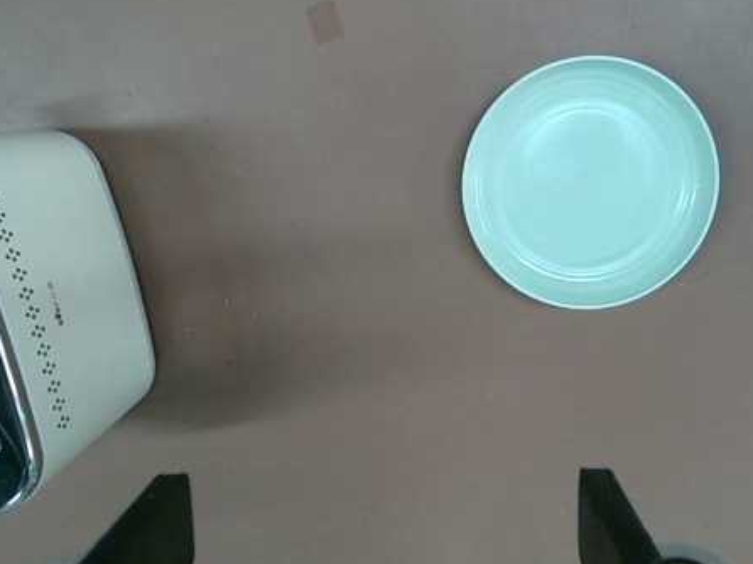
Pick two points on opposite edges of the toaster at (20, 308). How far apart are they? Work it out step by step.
Physical size ≈ 25.7 cm
Endpoints: (20, 134), (20, 502)
Size in the image = 502 - 134 = 368 px
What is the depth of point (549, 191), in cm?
53.1
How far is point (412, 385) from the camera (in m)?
0.581
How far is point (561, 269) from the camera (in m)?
0.541
